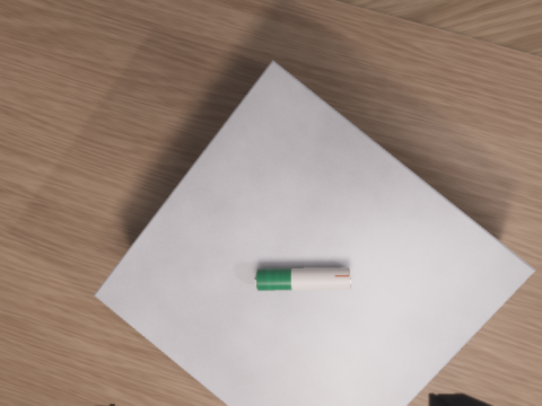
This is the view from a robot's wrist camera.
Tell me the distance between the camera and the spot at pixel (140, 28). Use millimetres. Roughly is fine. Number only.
347
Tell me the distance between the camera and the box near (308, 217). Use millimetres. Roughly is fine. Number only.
285
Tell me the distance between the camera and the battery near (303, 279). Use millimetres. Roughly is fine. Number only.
279
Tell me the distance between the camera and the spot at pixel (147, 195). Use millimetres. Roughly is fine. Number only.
361
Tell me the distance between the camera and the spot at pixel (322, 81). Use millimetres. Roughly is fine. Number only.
339
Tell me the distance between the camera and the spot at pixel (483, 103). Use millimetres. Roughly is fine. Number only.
330
